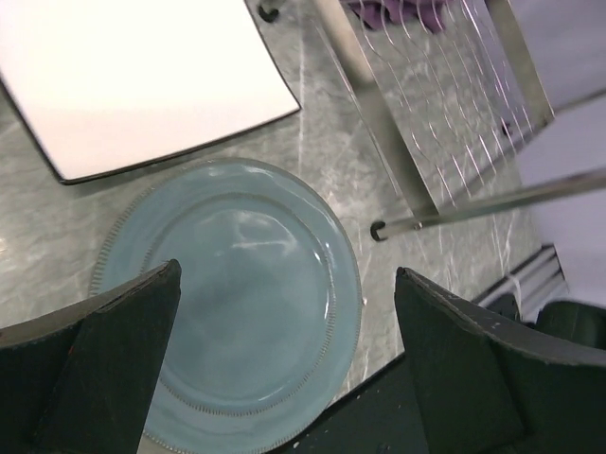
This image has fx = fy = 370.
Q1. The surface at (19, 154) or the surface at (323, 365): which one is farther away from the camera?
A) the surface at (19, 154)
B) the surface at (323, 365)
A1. B

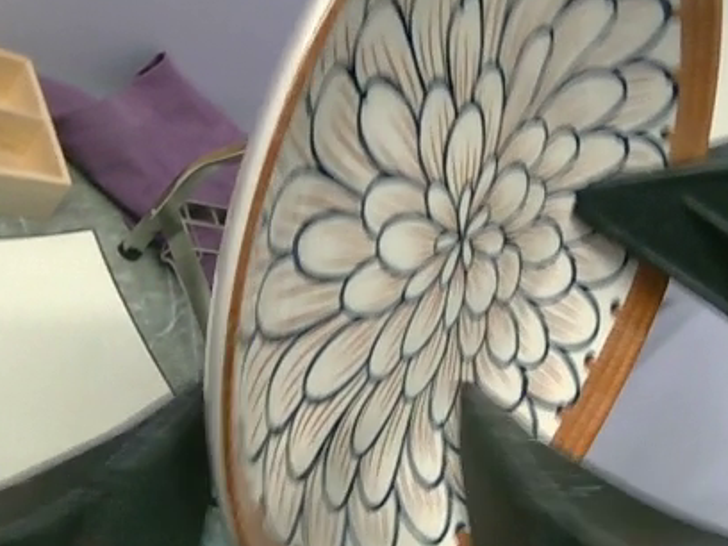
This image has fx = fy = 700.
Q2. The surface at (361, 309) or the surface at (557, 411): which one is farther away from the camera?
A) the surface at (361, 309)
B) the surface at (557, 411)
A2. B

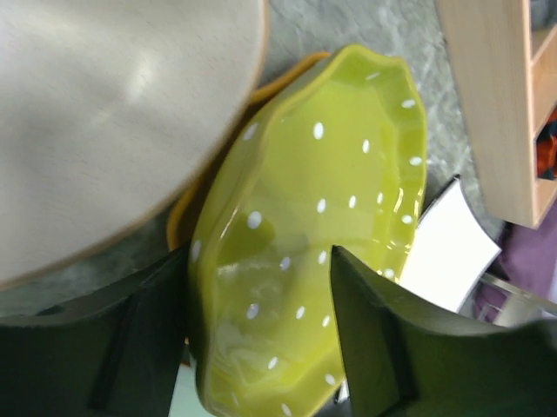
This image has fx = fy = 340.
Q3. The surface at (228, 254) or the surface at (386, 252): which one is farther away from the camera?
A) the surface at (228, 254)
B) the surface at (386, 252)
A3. B

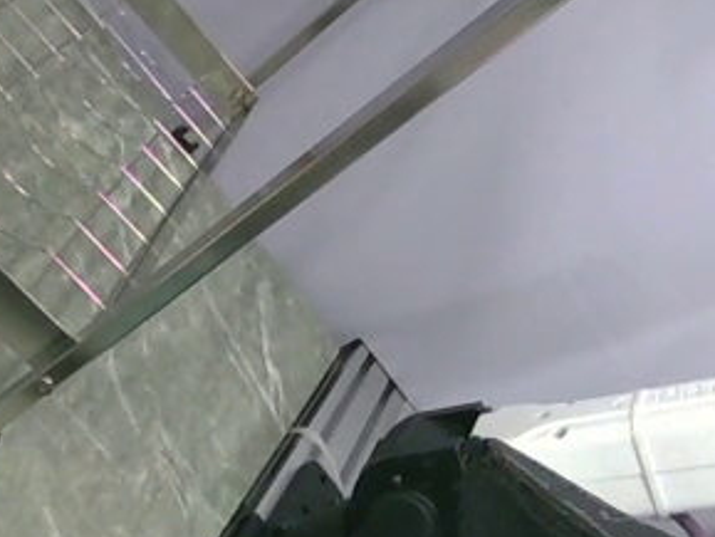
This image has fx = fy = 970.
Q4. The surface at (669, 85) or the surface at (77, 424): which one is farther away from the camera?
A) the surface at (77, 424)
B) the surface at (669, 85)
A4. B

